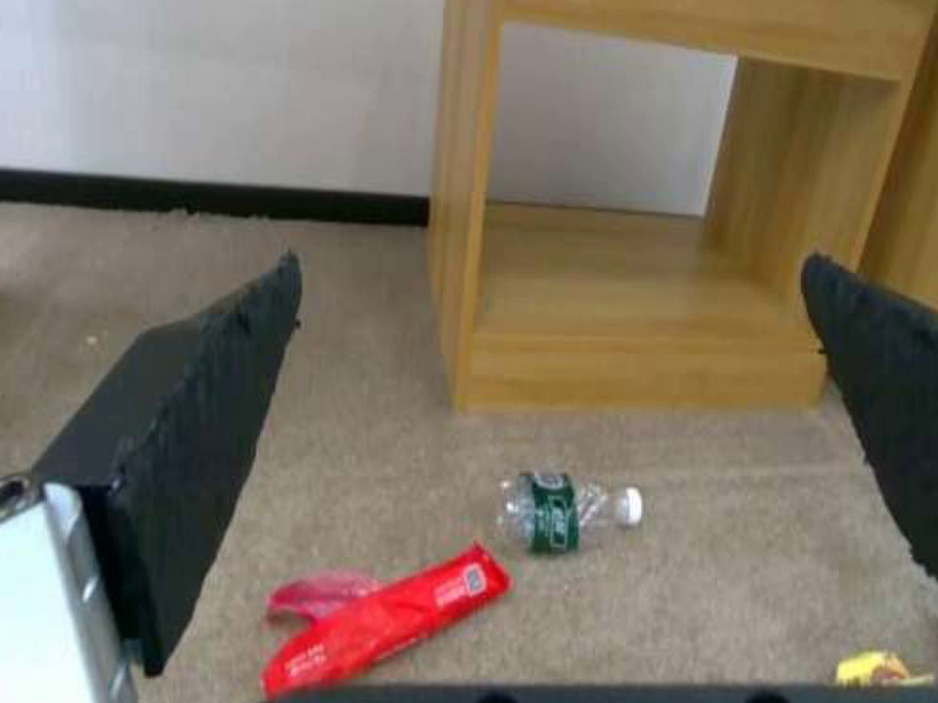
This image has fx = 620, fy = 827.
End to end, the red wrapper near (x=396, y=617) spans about 21.9 cm.
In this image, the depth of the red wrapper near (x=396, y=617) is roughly 53.5 cm.
